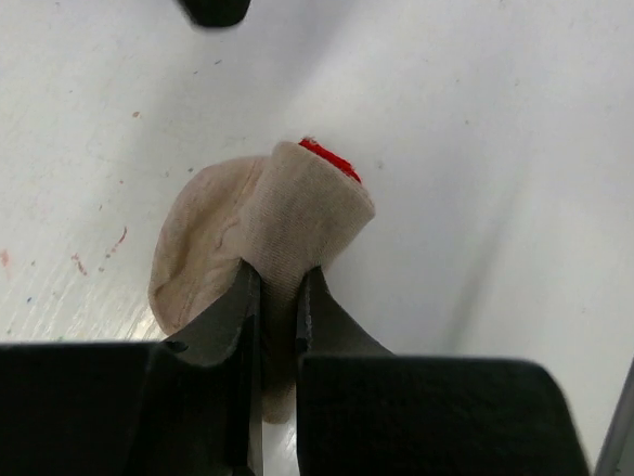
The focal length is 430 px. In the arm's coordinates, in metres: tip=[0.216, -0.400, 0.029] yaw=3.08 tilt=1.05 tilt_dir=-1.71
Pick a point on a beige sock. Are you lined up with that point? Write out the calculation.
Beige sock: pixel (286, 220)
Where the gripper would land, going straight down: (284, 271)
Error right in the image ≈ -0.003 m
Error up in the image ≈ 0.014 m
Image right, in the arm's axes = (cos(yaw), sin(yaw)) = (cos(3.08), sin(3.08)) = (-0.998, 0.062)
Image up, in the arm's axes = (-sin(yaw), cos(yaw)) = (-0.062, -0.998)
Move = error right × image right + error up × image up = -0.003 × (-0.998, 0.062) + 0.014 × (-0.062, -0.998) = (0.002, -0.014) m
Goal = tip + move = (0.216, -0.400) + (0.002, -0.014) = (0.218, -0.414) m
Distance to move = √(0.002² + (-0.014)²) = 0.014 m
Lined up (within 0.02 m)? 0.014 < 0.02, so yes
